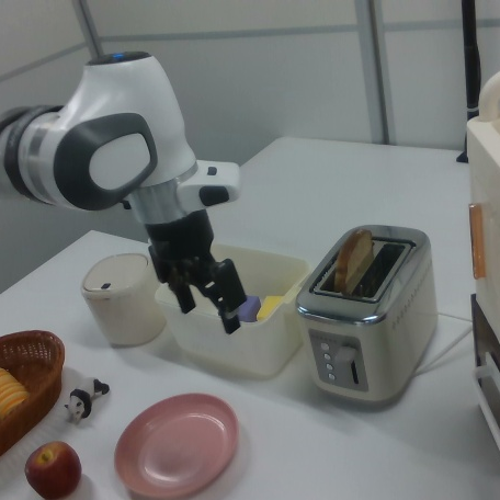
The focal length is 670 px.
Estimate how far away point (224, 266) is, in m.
0.77
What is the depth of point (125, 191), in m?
0.67
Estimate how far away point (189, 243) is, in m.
0.77
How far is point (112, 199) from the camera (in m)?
0.66
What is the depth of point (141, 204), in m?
0.74
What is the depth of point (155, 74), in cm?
68.0
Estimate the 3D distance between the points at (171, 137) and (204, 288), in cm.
19.0
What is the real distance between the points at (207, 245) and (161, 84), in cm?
19.4
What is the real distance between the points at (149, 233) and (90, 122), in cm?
17.3
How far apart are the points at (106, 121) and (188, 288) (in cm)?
30.0
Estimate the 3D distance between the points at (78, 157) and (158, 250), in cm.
18.5
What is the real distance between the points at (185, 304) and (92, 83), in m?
0.33
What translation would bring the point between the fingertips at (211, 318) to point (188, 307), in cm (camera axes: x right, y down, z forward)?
-3.3, -1.3, 2.6
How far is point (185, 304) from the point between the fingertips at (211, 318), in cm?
4.5
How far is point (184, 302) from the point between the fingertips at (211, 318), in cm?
4.6
